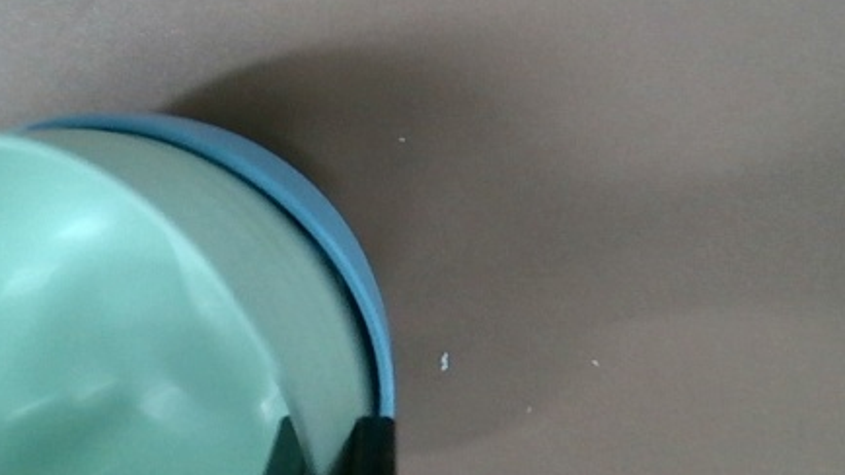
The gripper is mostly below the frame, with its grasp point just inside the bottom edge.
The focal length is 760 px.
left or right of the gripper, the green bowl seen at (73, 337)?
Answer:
Left.
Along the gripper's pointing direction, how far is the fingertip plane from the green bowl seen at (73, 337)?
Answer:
3.9 cm.
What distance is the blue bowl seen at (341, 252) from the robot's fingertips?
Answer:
4.5 cm.
